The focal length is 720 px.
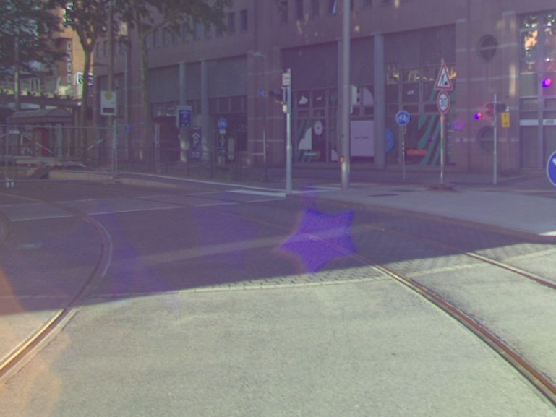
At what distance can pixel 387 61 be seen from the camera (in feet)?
118

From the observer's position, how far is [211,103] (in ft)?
161

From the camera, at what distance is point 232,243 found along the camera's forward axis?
33.1ft

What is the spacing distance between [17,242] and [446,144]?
25578 millimetres

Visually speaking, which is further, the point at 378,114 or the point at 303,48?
the point at 303,48

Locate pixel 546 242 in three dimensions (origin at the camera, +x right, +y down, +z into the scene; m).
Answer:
(3.68, 0.48, 9.56)

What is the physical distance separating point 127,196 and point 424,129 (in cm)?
1964

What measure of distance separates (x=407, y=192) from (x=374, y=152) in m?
19.8

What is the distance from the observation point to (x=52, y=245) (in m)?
10.4

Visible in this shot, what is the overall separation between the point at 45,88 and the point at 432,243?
5878 cm

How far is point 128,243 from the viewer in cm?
1037

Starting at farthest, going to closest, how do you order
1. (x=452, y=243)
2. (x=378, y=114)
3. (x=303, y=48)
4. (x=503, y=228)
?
(x=303, y=48), (x=378, y=114), (x=503, y=228), (x=452, y=243)

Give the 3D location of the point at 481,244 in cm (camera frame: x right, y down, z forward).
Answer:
(276, 49, 958)

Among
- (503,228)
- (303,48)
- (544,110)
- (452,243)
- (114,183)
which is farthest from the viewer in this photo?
(303,48)

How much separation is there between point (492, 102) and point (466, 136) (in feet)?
6.34

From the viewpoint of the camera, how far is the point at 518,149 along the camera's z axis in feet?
97.8

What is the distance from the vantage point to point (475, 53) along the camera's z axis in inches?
1232

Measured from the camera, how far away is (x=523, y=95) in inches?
1160

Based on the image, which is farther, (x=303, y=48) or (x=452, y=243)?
(x=303, y=48)

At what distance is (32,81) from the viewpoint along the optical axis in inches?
3052

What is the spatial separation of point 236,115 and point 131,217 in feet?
123

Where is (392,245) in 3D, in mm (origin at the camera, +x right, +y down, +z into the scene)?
(1590, 497, 9877)

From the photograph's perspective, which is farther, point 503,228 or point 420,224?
point 420,224
